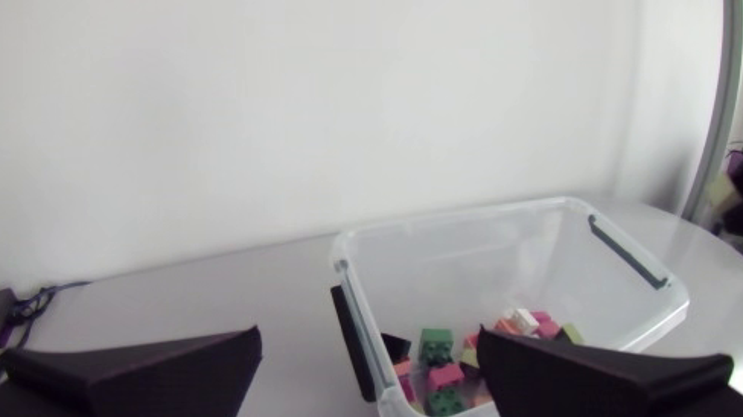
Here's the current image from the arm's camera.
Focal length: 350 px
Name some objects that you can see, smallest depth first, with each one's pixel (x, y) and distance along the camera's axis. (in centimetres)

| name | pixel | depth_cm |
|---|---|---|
| green toy block | [445, 402] | 31.3 |
| pink toy block | [451, 375] | 33.0 |
| green toy block | [568, 332] | 33.3 |
| green toy block | [436, 344] | 34.2 |
| green toy block | [469, 364] | 34.2 |

